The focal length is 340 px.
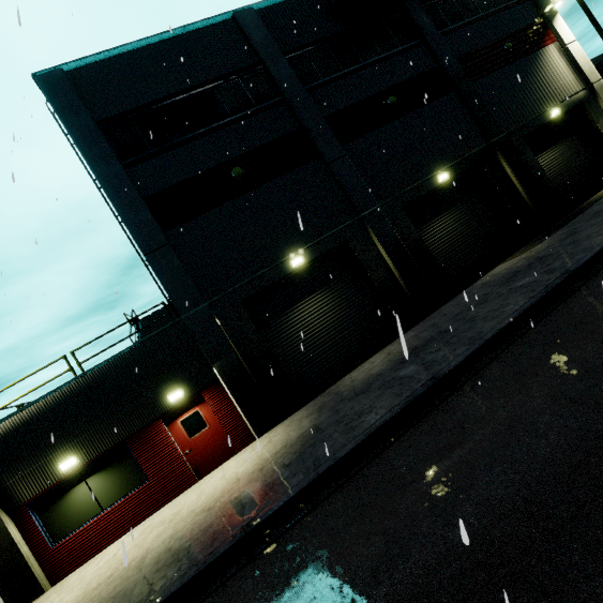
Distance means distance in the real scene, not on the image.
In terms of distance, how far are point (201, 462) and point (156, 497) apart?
5.39 feet

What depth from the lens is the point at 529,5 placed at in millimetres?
18643

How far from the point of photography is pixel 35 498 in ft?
33.5

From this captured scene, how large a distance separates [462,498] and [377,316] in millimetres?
9712

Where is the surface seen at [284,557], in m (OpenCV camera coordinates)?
(-0.28, 4.14, 5.54)

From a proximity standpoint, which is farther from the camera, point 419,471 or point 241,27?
point 241,27

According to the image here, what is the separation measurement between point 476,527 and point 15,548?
12.5 meters

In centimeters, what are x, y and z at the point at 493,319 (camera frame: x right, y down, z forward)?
(515, 50, 927)

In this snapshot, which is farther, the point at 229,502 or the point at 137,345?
the point at 137,345

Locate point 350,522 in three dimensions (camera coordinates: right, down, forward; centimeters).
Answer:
(77, 348, 541)

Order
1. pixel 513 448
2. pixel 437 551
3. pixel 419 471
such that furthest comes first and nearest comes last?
pixel 419 471, pixel 513 448, pixel 437 551

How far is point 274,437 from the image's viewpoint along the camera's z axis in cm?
1079

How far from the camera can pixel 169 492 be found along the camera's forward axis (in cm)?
1101

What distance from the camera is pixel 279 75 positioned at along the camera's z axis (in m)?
14.2

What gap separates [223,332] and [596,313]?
33.1 ft

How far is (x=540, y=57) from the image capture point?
1818 centimetres

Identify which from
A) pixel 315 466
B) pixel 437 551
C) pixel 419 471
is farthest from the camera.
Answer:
pixel 315 466

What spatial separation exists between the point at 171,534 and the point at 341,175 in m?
13.2

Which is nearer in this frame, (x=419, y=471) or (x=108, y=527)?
(x=419, y=471)

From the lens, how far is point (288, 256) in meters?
12.9

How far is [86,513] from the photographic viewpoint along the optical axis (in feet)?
34.5

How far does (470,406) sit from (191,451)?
901cm

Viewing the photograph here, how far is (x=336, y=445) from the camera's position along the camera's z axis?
765 cm
